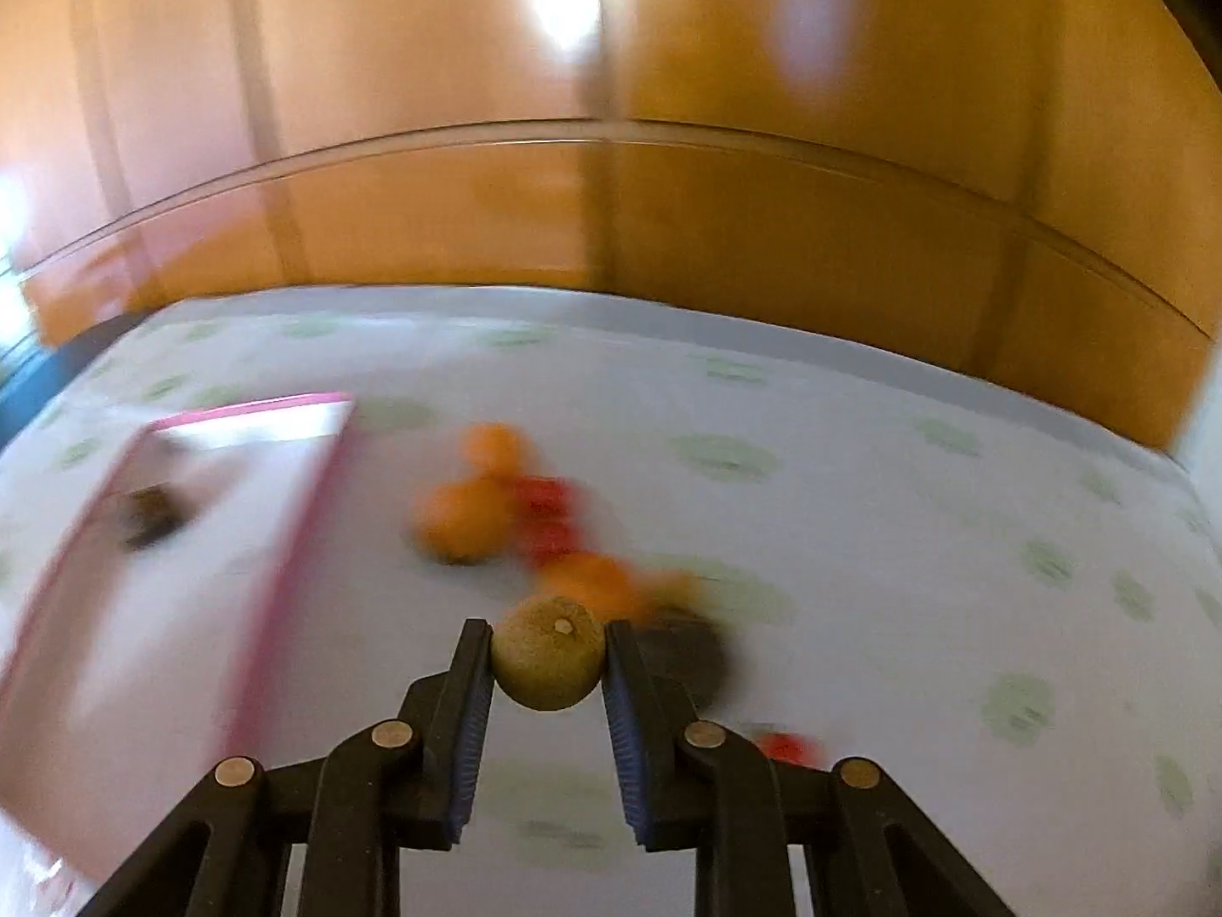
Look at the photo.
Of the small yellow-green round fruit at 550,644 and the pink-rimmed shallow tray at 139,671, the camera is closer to the small yellow-green round fruit.
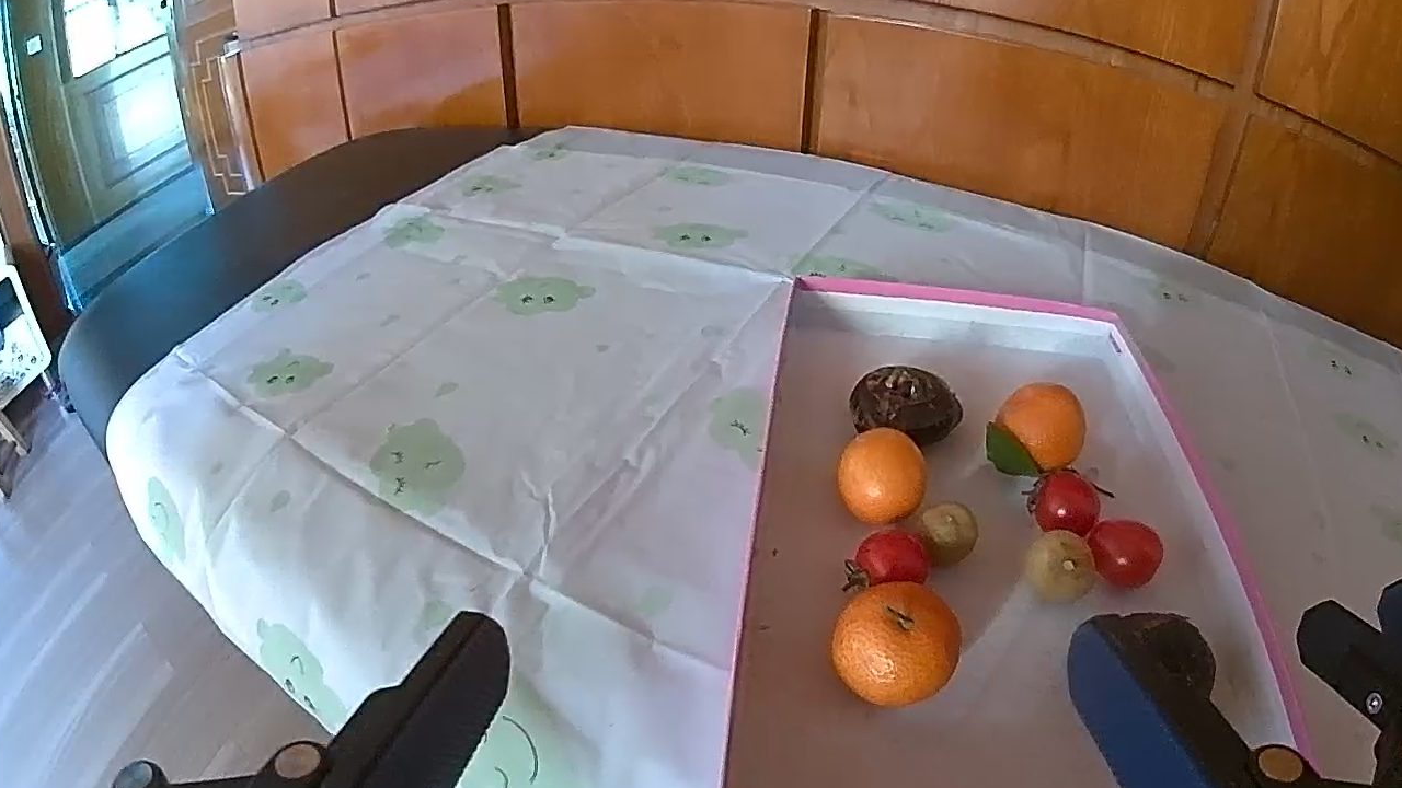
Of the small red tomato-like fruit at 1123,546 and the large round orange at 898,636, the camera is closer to the large round orange.
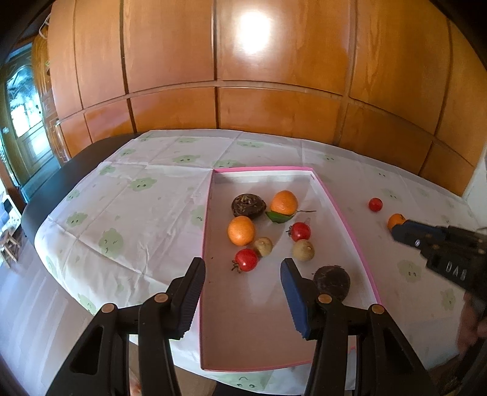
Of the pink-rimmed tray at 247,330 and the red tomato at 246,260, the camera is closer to the pink-rimmed tray.
